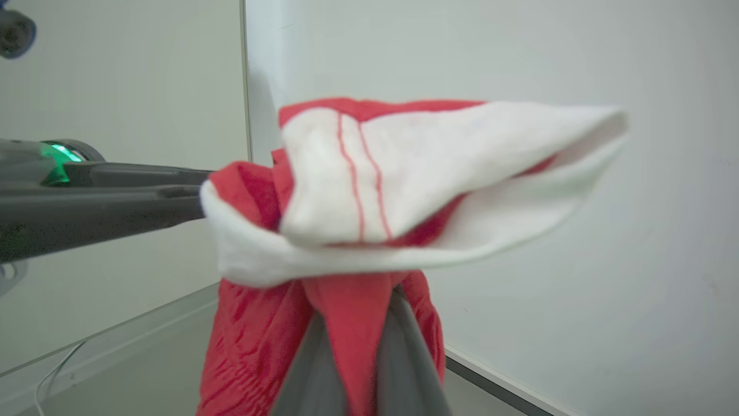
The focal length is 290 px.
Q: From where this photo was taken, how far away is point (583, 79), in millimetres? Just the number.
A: 442
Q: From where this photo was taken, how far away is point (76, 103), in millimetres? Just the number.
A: 491
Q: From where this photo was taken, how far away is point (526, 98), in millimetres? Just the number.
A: 502
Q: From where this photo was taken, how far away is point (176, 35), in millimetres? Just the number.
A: 594
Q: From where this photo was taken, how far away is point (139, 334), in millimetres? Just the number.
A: 742
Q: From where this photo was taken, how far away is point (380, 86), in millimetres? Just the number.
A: 691
